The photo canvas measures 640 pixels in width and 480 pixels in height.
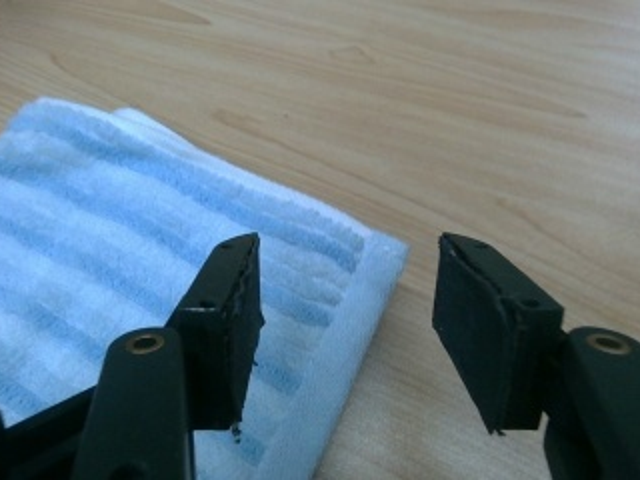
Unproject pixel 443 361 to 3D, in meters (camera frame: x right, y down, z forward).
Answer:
(0.036, 0.036, 0.128)

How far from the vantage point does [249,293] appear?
0.275 ft

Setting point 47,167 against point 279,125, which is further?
point 279,125

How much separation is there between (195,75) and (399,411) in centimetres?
16.0

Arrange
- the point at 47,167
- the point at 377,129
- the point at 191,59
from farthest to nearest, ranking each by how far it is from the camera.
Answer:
1. the point at 191,59
2. the point at 377,129
3. the point at 47,167

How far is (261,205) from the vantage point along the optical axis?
0.133 meters

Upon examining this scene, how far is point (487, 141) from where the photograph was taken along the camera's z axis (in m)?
0.172

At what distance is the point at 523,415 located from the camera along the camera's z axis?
0.073 metres

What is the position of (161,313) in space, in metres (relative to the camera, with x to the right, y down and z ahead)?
(-0.045, 0.020, 0.121)

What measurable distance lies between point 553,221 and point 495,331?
97mm

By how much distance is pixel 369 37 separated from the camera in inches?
8.09

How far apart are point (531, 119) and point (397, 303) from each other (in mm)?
102

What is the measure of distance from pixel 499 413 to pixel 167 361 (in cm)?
5.5

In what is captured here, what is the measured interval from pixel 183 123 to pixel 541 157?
5.61 inches

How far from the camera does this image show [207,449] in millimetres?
104

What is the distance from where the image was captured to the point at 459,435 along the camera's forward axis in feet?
0.388

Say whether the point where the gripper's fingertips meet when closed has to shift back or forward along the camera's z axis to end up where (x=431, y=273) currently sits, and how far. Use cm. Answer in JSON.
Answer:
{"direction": "forward", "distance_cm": 3.0}

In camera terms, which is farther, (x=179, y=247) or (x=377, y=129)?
(x=377, y=129)

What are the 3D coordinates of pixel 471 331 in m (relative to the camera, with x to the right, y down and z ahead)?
(0.029, 0.017, 0.083)

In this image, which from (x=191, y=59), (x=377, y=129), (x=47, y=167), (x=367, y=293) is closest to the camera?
(x=367, y=293)

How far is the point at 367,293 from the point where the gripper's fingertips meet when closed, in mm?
11

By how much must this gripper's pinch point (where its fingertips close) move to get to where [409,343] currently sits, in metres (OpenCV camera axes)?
(0.020, 0.025, 0.019)

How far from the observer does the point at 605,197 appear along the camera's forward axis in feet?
0.521

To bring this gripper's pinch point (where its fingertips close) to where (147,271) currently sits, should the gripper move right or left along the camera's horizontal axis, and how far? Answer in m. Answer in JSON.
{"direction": "left", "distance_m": 0.058}

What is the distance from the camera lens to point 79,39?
20.6cm

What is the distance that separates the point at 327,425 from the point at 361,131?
114 millimetres

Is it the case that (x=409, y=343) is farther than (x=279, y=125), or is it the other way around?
(x=279, y=125)
